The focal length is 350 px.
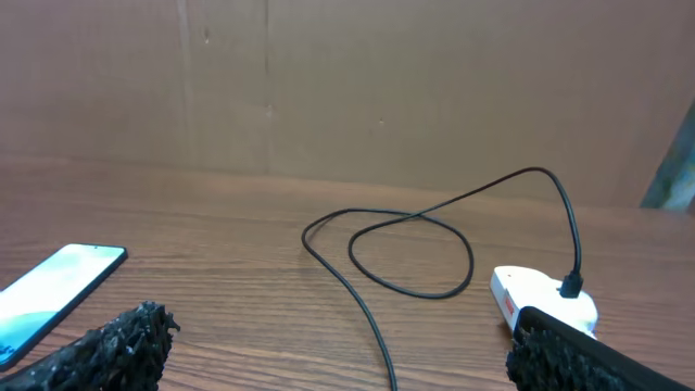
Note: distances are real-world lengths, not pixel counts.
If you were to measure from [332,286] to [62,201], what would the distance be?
434mm

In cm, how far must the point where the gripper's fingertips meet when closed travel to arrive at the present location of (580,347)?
5.4

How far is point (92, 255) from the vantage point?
390mm

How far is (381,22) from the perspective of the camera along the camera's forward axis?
0.531 metres

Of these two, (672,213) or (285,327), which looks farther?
(672,213)

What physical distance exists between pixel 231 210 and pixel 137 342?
45.6 centimetres

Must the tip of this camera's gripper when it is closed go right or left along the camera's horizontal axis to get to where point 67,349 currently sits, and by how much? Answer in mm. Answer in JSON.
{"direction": "left", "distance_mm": 52}

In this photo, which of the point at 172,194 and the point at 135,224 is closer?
the point at 135,224

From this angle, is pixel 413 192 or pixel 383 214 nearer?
pixel 383 214

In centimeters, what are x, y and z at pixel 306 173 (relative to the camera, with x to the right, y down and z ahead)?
(-6.8, -3.7, 63.9)

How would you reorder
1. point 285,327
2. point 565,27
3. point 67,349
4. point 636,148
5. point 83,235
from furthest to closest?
point 636,148
point 565,27
point 83,235
point 285,327
point 67,349

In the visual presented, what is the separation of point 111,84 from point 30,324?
1.455 feet

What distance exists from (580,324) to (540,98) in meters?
0.396

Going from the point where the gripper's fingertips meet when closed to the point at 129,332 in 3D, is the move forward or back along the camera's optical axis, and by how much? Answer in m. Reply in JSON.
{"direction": "back", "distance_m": 0.018}

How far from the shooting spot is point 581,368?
70 millimetres

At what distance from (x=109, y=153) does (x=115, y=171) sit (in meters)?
0.053

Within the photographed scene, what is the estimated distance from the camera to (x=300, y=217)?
1.676ft

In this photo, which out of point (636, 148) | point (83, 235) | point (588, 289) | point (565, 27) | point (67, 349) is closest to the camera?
point (67, 349)

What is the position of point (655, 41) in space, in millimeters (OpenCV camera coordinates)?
(457, -224, 514)

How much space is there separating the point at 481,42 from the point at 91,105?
26.20 inches

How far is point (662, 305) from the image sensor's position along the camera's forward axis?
379mm

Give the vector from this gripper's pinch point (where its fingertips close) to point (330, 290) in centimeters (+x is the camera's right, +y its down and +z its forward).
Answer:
(-1.5, 6.8, 28.0)

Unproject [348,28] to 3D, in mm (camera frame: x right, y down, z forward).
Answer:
(5, -253, 538)

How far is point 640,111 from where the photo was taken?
0.554m

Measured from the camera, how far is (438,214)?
0.541 meters

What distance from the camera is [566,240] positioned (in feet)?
1.610

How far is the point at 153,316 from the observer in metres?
0.087
